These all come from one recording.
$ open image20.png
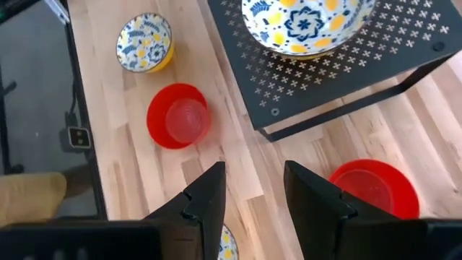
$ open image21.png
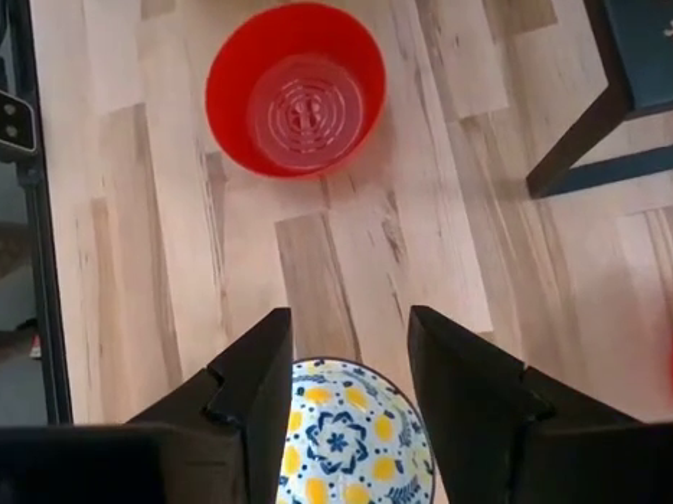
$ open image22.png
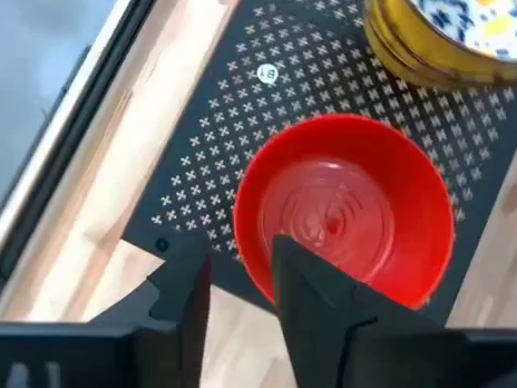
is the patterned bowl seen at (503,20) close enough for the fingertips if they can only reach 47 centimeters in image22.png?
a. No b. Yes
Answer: b.
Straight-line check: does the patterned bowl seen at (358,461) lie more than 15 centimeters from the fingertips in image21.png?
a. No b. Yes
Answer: b.
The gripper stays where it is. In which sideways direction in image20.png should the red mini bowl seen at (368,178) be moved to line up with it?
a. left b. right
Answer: a.
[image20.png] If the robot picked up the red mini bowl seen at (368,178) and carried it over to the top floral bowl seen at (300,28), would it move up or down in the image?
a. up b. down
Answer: a.
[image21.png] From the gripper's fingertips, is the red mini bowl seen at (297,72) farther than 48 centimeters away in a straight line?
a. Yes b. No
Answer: b.
